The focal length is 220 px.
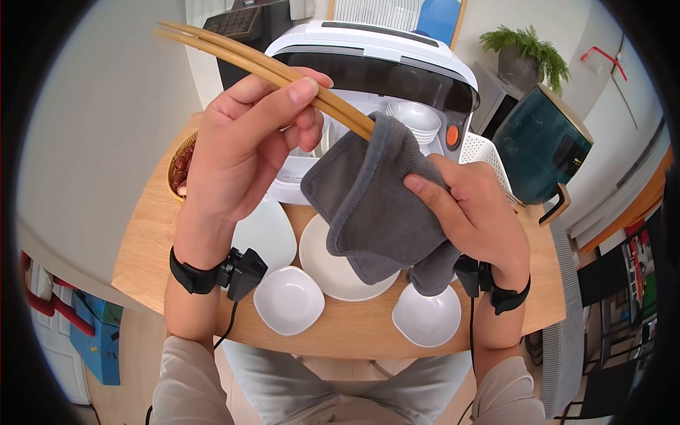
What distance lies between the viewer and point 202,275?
0.167m

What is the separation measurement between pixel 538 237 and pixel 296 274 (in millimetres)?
615

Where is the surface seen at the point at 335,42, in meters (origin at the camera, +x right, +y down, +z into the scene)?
(-0.017, -0.247, 0.231)

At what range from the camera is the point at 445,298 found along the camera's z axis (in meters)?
0.312

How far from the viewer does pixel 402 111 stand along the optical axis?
1.406 feet

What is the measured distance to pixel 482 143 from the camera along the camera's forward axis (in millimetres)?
458

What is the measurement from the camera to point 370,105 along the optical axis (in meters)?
0.467

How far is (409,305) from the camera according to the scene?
0.984 feet

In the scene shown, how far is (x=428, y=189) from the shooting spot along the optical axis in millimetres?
158

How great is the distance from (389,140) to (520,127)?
1.597ft

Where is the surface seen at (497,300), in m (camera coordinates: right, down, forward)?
(0.164, 0.090, 0.186)

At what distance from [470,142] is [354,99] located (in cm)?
31.0

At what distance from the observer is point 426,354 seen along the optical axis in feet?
0.994

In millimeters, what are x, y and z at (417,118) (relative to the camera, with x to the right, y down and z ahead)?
(157, -227, 441)

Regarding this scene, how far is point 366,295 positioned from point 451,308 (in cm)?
14.3

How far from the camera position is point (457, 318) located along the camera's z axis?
0.291 m

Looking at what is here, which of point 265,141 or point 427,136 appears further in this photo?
point 427,136

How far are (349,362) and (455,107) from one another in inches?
43.33

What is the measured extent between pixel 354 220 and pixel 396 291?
0.223m

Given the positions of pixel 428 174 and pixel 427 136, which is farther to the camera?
pixel 427 136
